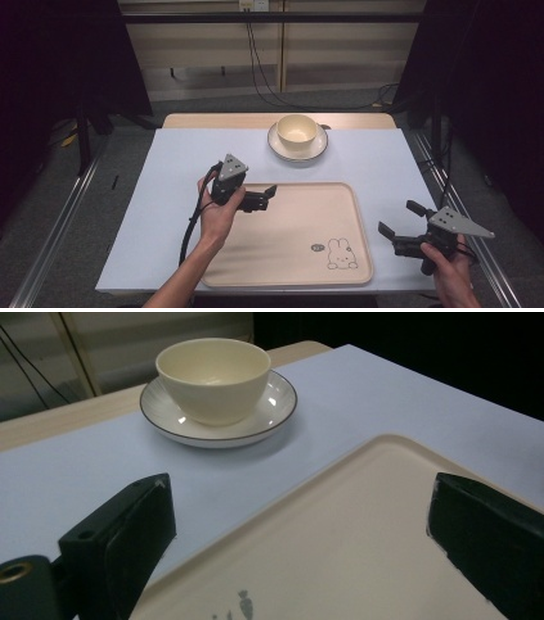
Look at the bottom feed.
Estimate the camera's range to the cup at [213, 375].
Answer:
0.358 m
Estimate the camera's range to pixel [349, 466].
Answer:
0.291 m
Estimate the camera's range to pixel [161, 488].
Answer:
0.082 m
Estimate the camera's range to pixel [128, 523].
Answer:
0.066 m
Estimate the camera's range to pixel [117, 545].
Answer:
0.062 m
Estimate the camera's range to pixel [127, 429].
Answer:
0.319 m
